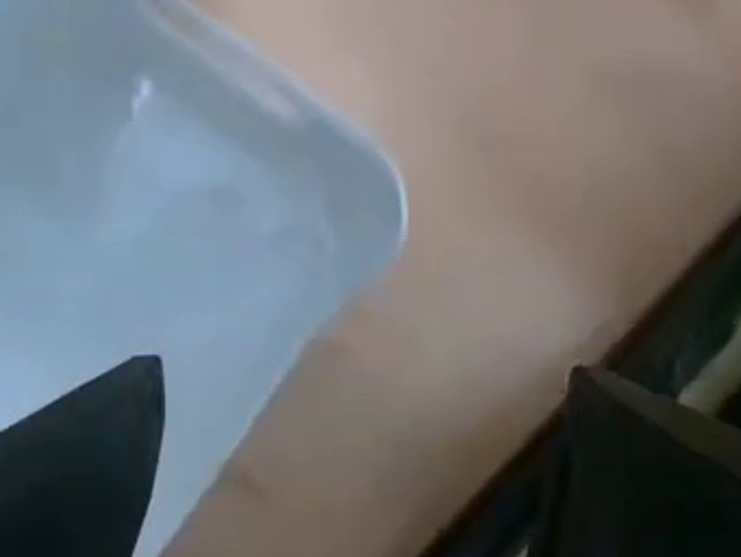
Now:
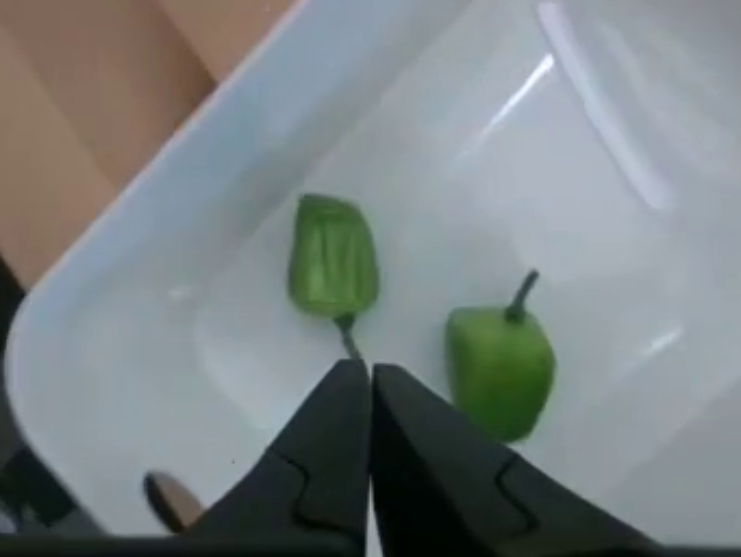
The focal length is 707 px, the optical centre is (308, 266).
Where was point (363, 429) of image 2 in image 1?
on the gripper
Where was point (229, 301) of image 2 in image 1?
out of view
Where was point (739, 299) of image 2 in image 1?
[232, 302]
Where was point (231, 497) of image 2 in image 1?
on the gripper
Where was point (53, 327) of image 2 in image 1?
out of view
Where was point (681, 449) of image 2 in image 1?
[206, 418]
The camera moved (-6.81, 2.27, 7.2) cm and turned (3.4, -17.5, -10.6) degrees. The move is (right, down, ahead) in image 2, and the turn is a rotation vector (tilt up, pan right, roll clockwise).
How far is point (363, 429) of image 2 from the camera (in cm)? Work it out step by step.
Match in image 1: it moves with the camera, so can't triangulate
Depth ~ 8.1 cm
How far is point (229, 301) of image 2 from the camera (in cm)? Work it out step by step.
Match in image 1: out of view, so can't triangulate
Depth ~ 21.7 cm
